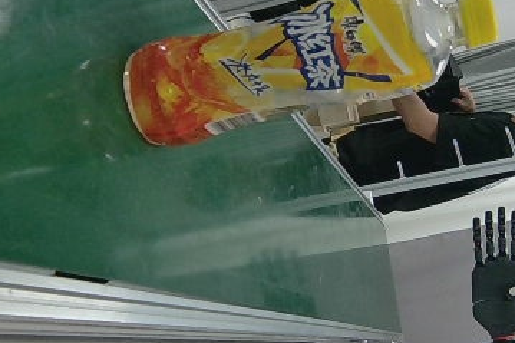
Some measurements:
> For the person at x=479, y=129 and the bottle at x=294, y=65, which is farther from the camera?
The person
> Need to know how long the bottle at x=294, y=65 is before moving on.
19.4 cm
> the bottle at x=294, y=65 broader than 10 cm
No
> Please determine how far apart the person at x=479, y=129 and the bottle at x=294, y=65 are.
178.8 cm
